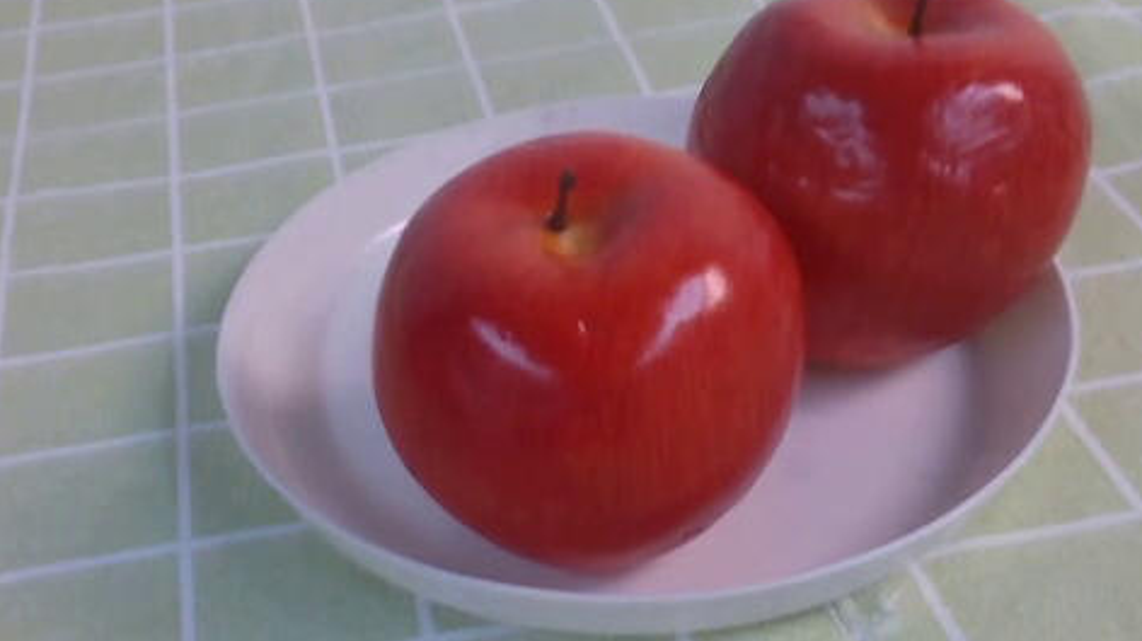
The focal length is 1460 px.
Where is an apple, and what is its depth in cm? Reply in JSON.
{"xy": [586, 351], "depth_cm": 24.4}
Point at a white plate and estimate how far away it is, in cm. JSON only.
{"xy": [889, 460], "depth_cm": 30.9}
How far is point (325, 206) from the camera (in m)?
0.38
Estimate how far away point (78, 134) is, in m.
0.46
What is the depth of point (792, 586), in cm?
26.6
